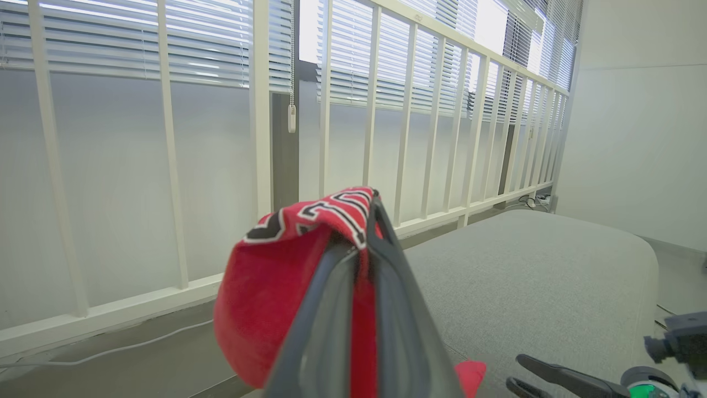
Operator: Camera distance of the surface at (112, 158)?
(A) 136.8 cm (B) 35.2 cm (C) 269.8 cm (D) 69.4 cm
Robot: D
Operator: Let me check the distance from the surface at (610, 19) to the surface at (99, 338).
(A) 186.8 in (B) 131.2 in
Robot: B
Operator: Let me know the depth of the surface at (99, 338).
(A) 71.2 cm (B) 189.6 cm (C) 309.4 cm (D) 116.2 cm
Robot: A
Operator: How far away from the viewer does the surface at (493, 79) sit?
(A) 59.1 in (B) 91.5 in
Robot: A
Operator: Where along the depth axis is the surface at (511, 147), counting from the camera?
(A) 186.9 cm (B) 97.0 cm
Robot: A
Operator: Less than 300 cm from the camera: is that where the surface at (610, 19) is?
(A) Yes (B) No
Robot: A
